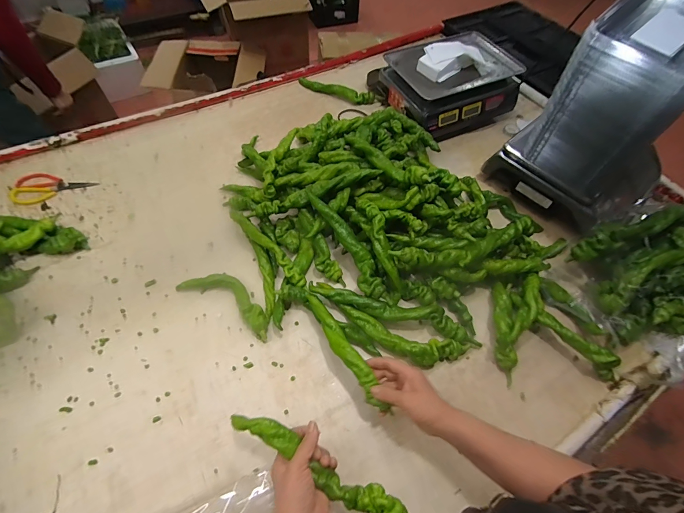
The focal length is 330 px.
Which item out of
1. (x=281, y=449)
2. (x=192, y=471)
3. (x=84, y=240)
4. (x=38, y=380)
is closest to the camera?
(x=281, y=449)

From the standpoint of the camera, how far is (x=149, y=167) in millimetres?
852

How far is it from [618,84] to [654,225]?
28.0 cm

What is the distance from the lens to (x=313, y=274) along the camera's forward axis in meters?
0.705

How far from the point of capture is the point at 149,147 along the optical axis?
892mm

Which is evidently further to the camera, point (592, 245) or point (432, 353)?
point (592, 245)

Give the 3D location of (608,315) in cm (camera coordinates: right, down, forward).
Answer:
(50.6, 11.1, 62.2)

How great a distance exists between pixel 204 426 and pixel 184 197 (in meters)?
0.520

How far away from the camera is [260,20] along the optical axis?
82.06 inches

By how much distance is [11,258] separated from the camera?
2.235 feet

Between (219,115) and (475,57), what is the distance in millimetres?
757

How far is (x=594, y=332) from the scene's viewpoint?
0.610 m

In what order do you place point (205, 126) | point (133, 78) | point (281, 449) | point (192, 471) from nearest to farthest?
point (281, 449), point (192, 471), point (205, 126), point (133, 78)

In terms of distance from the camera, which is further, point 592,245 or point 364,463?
point 592,245

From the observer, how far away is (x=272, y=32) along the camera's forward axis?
7.135 ft

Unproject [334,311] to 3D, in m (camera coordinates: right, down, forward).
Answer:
(-0.014, 0.109, 0.654)

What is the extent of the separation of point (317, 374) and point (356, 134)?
1.820 feet

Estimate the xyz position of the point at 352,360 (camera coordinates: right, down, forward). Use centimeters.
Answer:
(1.7, 16.6, 52.4)

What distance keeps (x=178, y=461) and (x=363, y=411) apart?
306 mm

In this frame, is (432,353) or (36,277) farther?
(36,277)

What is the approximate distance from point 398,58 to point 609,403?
960 millimetres

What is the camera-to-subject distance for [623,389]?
1.923 ft

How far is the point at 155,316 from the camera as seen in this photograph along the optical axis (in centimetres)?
64.0
